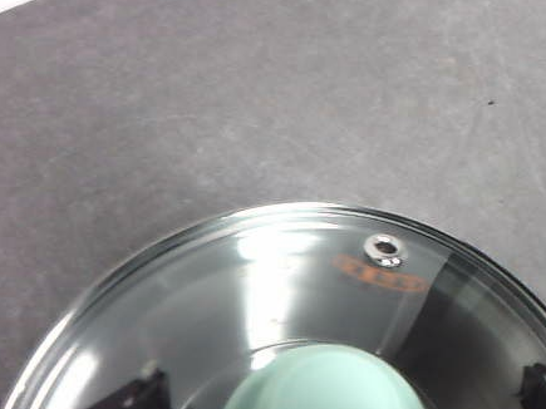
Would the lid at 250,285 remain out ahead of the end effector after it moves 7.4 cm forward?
No.
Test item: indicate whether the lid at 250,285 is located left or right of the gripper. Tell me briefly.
From what I can see, left.
